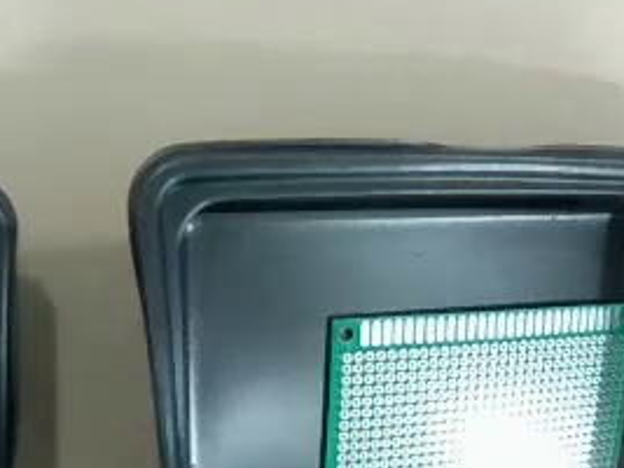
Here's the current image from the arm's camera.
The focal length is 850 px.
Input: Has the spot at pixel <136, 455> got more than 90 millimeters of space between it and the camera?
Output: Yes.
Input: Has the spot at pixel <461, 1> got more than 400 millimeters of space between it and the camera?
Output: No.
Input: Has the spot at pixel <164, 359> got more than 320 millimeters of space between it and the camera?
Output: No.
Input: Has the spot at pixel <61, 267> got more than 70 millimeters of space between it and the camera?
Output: Yes.
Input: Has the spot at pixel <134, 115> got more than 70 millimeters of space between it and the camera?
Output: Yes.
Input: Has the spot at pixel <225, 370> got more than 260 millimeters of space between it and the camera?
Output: No.
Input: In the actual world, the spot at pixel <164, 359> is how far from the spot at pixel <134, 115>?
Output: Around 51 millimeters.
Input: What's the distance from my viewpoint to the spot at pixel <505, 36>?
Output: Around 179 millimeters.
